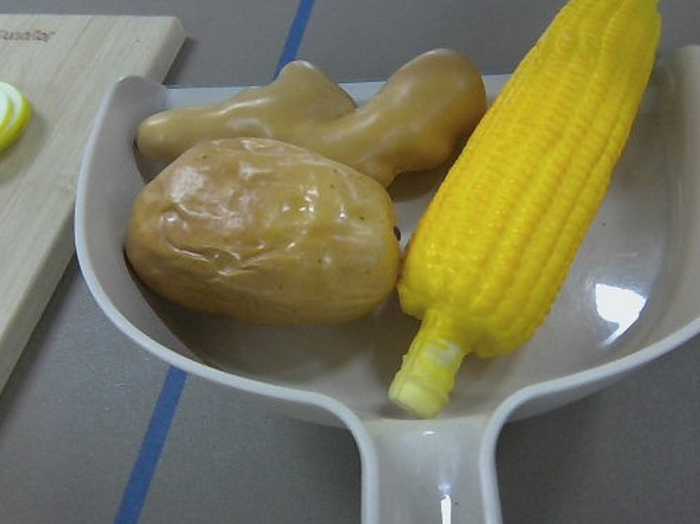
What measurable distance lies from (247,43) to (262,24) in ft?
0.07

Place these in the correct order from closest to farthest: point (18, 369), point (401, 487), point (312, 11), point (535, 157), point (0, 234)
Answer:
point (401, 487) → point (535, 157) → point (18, 369) → point (0, 234) → point (312, 11)

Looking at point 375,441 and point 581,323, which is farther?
point 581,323

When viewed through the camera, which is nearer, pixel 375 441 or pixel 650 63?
pixel 375 441

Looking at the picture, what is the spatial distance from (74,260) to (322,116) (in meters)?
0.19

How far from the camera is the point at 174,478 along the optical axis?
0.28 metres

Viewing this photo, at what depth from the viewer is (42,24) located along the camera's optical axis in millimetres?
461

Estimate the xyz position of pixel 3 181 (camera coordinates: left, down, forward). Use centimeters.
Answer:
(19.7, -4.6, 38.0)

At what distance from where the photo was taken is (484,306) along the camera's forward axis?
0.628 ft

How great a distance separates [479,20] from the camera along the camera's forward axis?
0.41 m

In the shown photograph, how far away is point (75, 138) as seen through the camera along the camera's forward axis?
388 mm

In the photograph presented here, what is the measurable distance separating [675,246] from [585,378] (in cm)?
8.7

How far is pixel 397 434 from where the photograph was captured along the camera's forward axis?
0.15m

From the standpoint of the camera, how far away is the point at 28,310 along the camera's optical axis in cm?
33.3

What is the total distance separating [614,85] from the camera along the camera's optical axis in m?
0.22

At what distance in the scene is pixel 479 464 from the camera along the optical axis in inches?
5.63

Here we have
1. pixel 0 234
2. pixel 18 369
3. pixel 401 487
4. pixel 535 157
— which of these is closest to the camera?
pixel 401 487

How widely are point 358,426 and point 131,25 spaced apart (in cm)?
38.0

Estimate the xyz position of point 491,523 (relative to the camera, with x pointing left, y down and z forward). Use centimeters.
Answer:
(-3.1, 5.7, 13.7)

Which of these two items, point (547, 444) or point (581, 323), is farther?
point (547, 444)

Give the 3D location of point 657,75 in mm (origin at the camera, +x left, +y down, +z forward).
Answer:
(-118, -72, 244)

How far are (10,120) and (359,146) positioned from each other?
255 millimetres

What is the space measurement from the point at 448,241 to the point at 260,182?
61 millimetres
